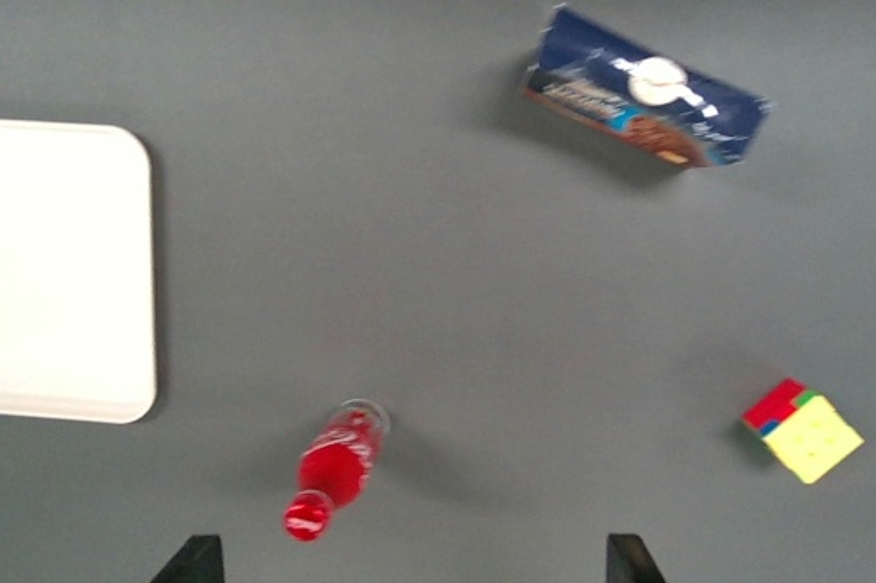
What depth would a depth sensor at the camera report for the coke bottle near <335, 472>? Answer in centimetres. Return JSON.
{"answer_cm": 47.8}

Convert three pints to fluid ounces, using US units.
48 US fluid ounces

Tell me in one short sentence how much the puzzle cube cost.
I can't tell from the photo what the cube cost.

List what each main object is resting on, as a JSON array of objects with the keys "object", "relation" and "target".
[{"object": "white tray", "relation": "on", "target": "grey surface"}, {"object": "red bottle", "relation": "on", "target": "grey surface"}, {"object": "dark blue package", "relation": "on", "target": "grey surface"}, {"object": "colourful cube", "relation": "on", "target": "grey surface"}]

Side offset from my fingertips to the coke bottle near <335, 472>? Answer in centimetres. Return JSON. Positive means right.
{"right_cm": -7.5}

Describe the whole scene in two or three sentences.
A few objects are spread out on a plain grey surface, seen from above: part of a white tray at the left, a red Coke bottle near the bottom, a dark blue snack package at the top right and a colourful puzzle cube at the lower right. Two dark gripper fingers poke in at the bottom edge, and nothing is held between them.

